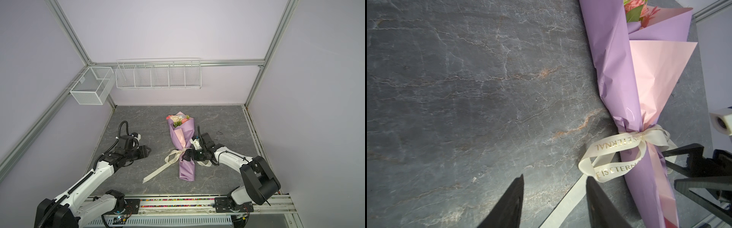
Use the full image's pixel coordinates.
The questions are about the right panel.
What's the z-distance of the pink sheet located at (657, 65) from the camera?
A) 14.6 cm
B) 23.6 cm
B
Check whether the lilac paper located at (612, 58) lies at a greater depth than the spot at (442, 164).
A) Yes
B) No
A
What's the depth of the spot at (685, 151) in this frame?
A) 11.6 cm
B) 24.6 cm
B
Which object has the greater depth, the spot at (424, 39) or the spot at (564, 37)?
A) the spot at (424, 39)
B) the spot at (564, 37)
B
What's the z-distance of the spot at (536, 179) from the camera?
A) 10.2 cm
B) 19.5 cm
B
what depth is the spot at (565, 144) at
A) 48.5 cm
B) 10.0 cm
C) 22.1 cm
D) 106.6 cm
C
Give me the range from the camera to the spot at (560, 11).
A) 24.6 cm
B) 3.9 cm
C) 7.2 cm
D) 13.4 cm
A
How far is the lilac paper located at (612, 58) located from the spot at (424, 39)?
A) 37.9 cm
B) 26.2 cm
B
